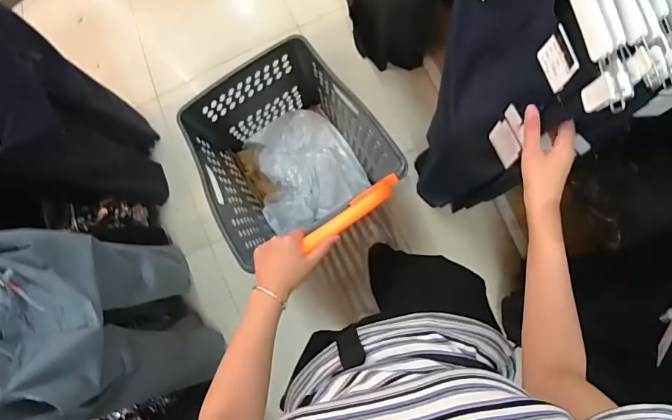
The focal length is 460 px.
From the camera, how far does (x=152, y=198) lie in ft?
4.843

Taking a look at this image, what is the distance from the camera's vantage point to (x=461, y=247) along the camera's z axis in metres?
1.457

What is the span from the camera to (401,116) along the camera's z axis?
156.7 cm

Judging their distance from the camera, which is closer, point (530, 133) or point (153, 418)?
point (530, 133)

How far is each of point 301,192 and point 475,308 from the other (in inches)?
34.29

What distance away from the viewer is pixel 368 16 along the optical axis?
4.139 feet

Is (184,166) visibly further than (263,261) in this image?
Yes

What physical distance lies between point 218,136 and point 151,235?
0.440m

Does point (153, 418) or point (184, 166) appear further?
point (184, 166)

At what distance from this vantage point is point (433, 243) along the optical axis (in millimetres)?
1466

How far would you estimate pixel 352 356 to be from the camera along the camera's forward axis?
505 mm

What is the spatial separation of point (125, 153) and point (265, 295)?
3.272ft

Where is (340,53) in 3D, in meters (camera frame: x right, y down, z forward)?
(0.018, -0.572, 1.600)

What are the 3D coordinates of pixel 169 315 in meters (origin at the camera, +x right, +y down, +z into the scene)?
(-0.556, 0.372, 1.439)

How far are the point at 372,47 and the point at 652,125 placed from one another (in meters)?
0.955

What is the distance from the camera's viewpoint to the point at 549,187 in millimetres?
466

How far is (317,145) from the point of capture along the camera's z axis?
1407 millimetres

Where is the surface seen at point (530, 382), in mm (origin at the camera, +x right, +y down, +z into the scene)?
(199, 186, 418)

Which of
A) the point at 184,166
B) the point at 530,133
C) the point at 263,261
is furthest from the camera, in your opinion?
the point at 184,166

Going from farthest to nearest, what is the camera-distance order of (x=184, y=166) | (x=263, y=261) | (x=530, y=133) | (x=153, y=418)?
(x=184, y=166)
(x=153, y=418)
(x=263, y=261)
(x=530, y=133)

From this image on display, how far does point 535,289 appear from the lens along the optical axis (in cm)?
46.5

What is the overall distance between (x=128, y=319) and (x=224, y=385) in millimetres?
886

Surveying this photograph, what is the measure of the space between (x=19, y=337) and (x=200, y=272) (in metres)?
0.963
